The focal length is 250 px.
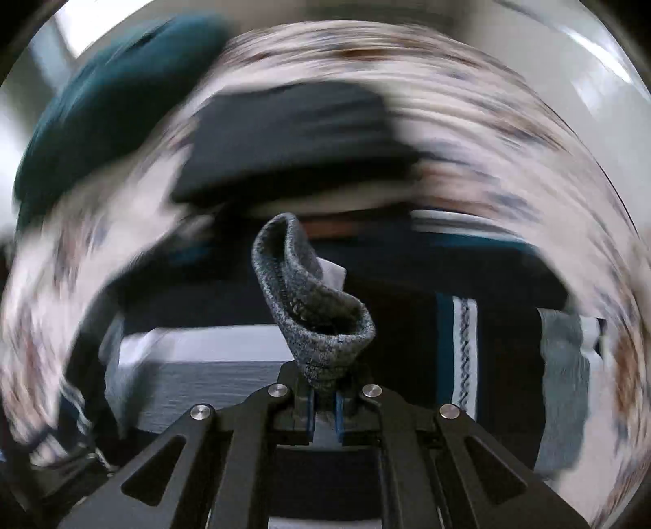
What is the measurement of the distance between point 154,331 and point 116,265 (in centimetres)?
14.3

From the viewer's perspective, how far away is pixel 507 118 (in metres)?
0.303

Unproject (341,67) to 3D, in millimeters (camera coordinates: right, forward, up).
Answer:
(36, 387, 438)

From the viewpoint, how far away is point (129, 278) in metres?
0.224

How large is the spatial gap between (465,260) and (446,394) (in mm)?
126

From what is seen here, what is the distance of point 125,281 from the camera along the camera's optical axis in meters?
0.222

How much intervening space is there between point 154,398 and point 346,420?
0.659ft

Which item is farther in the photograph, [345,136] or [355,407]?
[345,136]

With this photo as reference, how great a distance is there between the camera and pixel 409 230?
236 mm

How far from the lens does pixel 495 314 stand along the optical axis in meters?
0.189

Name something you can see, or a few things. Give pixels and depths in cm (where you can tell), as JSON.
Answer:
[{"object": "grey knitted sock", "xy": [309, 301]}, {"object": "folded dark grey garment", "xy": [293, 138], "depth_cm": 24.5}]

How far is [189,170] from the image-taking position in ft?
0.811

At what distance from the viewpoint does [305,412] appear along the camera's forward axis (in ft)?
0.248

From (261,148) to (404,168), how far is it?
158 millimetres

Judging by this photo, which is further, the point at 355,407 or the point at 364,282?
the point at 364,282

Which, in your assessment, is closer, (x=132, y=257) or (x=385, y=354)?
(x=385, y=354)

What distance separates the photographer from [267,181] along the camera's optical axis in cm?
23.5

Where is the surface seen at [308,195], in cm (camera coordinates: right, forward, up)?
(-1.8, 26.0, 8.8)
